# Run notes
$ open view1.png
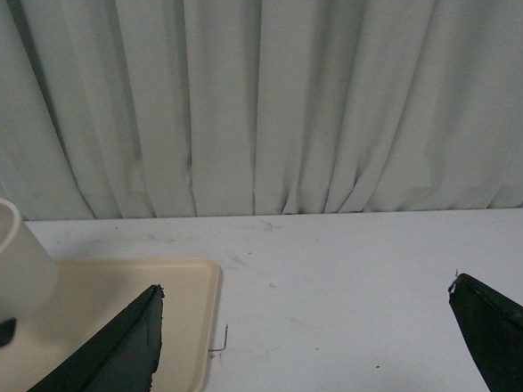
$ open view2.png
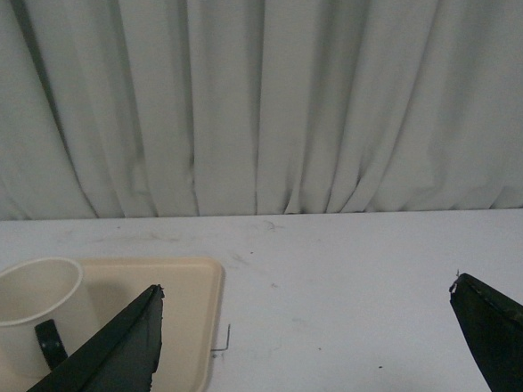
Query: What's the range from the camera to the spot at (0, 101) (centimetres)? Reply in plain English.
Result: Around 48.0 cm.
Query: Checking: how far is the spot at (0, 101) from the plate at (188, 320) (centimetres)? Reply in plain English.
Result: Around 38.7 cm, point to point.
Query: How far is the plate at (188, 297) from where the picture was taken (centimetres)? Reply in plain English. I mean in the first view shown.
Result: It's roughly 45.7 cm from the lens.
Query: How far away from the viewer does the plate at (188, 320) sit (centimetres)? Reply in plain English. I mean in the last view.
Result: Close to 42.2 cm.
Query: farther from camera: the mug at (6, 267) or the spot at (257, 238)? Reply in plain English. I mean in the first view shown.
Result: I'd go with the spot at (257, 238).
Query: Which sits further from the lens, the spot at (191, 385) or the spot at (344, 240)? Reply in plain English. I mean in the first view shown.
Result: It would be the spot at (344, 240).
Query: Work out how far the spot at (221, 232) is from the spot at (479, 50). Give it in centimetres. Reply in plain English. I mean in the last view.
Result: 44.8 cm or so.
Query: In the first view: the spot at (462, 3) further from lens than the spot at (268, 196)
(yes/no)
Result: no
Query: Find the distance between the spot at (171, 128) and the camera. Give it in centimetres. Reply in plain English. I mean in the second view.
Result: I'd say 50.4 cm.
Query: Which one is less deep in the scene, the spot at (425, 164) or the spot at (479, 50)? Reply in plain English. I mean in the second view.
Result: The spot at (479, 50) sits closer.
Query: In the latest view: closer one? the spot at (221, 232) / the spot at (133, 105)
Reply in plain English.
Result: The spot at (133, 105) is in front.
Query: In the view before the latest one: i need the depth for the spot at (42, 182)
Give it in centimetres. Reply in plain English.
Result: Looks like 55.9 cm.
